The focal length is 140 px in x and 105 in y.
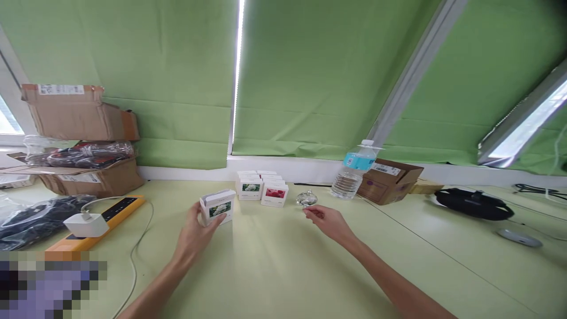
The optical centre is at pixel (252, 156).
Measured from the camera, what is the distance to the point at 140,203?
1.427 feet

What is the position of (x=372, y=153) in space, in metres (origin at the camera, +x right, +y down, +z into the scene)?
(0.423, -0.015, 0.487)

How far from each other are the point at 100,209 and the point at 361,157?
0.850 m

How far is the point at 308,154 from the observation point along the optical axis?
73.1 centimetres

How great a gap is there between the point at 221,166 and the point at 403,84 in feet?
2.867

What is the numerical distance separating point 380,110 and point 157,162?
104.1 centimetres

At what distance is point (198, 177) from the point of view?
2.015 feet

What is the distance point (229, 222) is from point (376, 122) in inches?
33.29

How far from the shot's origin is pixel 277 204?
1.586 ft

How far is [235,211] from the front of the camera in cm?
46.1

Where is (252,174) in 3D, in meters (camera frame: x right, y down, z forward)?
(0.003, 0.090, 0.543)

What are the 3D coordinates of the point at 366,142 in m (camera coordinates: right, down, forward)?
(0.403, -0.068, 0.489)

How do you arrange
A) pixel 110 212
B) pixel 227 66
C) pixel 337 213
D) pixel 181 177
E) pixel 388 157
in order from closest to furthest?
pixel 337 213 → pixel 110 212 → pixel 227 66 → pixel 181 177 → pixel 388 157

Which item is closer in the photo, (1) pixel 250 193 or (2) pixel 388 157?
(1) pixel 250 193

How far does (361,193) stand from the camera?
601mm

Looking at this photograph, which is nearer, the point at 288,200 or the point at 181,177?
the point at 288,200

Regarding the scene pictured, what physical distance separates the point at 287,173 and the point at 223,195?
1.270 feet

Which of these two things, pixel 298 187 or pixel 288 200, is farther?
pixel 298 187

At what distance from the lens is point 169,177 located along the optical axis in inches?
24.04

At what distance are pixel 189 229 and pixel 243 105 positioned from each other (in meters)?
0.597

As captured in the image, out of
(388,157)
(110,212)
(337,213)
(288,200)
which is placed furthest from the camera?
(388,157)

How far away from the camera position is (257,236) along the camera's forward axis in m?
0.368

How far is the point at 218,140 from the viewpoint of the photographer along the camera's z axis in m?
0.553
